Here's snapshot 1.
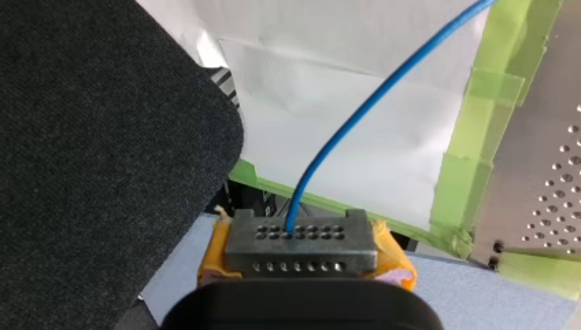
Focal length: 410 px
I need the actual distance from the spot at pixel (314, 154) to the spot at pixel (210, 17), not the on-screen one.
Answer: 19 centimeters
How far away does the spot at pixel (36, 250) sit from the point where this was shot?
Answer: 36 centimeters
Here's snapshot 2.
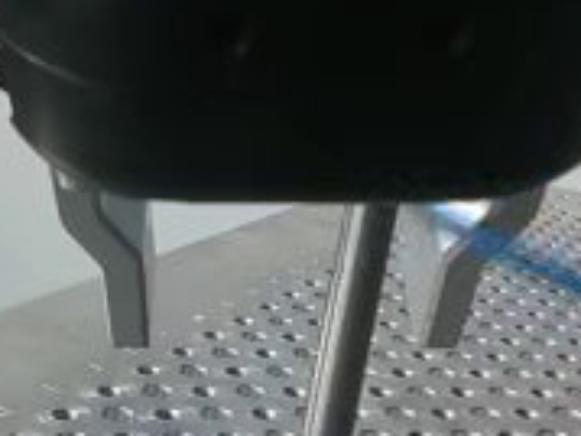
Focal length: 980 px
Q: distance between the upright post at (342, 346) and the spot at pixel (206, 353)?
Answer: 10 centimeters
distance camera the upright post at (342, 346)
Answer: 22 centimeters
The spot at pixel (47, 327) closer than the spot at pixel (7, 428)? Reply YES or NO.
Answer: NO
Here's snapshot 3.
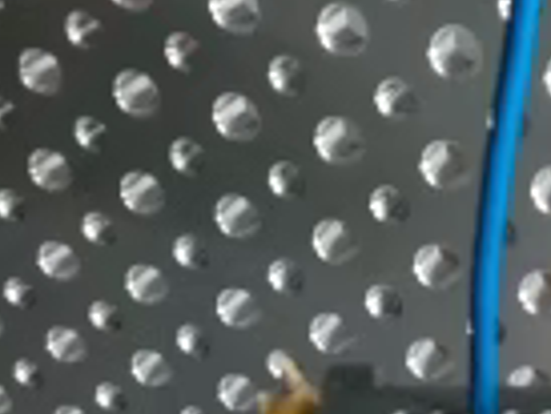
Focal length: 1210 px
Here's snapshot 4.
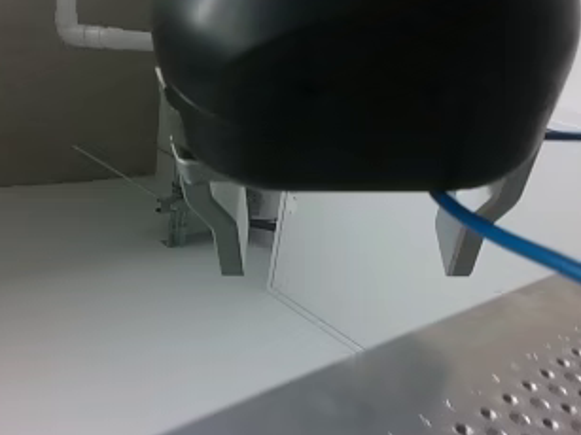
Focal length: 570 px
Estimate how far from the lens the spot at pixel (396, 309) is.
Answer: 139 centimeters
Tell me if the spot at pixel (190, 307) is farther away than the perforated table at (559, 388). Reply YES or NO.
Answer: YES
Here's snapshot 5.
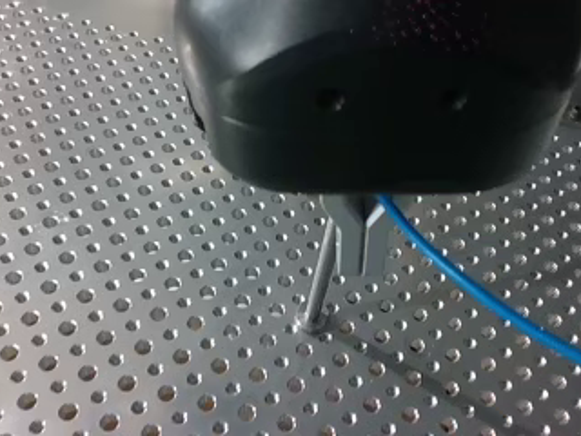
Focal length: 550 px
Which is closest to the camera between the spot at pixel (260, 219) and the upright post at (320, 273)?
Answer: the upright post at (320, 273)
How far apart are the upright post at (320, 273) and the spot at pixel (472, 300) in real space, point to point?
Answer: 11 centimeters
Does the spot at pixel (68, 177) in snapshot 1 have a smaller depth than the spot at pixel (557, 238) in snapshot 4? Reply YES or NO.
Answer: YES
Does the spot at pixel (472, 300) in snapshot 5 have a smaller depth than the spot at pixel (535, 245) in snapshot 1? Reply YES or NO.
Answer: YES
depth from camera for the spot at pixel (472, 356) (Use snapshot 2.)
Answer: 35 centimeters
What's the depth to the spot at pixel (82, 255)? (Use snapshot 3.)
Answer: 25 centimeters
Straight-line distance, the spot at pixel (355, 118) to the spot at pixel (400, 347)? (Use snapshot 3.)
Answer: 5 centimeters
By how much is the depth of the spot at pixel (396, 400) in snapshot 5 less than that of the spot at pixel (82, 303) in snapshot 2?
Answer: 5 centimeters
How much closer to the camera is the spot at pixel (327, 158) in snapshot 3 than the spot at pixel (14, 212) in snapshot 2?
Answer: 126 centimeters
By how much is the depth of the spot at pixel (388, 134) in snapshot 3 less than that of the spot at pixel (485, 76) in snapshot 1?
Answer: 12 centimeters
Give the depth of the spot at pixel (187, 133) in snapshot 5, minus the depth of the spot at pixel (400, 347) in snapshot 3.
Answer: 16 centimeters
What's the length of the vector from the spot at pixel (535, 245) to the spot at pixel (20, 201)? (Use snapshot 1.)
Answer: 48 centimeters
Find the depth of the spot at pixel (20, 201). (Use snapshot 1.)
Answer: 36 centimeters
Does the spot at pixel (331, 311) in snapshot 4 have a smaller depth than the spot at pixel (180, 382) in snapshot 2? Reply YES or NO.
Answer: NO
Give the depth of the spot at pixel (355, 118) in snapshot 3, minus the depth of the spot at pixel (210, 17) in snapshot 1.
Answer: -24 centimeters
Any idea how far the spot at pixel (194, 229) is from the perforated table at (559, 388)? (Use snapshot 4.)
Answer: 182 centimeters
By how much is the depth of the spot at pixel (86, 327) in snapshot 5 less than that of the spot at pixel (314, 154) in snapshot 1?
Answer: 20 centimeters
